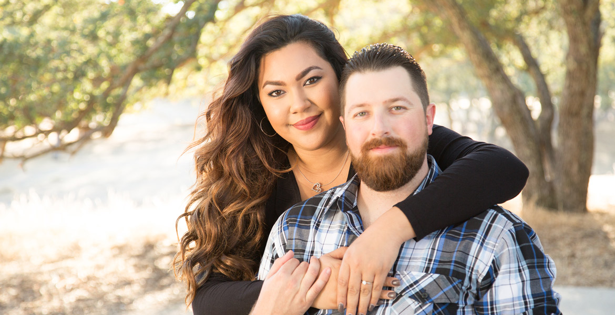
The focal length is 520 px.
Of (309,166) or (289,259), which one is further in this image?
(309,166)

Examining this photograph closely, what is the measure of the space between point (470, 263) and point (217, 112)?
154 cm

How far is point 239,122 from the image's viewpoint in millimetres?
2729

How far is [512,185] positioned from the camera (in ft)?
6.49

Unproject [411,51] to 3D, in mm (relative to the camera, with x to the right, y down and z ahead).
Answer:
(1921, -1960, 9695)

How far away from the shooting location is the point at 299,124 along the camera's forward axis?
7.98 feet

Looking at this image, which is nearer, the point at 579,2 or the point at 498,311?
the point at 498,311

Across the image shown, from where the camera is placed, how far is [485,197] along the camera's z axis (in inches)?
72.7

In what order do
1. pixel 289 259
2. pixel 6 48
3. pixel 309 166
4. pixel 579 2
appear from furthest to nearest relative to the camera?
pixel 579 2
pixel 6 48
pixel 309 166
pixel 289 259

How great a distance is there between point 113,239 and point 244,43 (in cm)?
557

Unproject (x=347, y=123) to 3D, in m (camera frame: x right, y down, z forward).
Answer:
(0.15, -0.13, 1.98)

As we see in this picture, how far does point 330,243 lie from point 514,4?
742cm

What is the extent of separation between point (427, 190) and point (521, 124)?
566cm

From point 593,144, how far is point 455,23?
9.62 ft

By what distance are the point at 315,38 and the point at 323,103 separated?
347 millimetres

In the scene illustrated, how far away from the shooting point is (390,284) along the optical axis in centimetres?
180

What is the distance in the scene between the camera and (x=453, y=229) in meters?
1.84

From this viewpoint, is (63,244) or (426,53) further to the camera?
(426,53)

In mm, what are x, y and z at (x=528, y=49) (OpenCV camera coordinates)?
(3379, -1659, 8008)

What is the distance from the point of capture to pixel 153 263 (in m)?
6.61

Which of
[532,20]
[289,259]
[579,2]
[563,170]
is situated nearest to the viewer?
[289,259]

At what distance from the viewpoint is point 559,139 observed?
753 centimetres

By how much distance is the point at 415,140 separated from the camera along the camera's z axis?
1.90 m
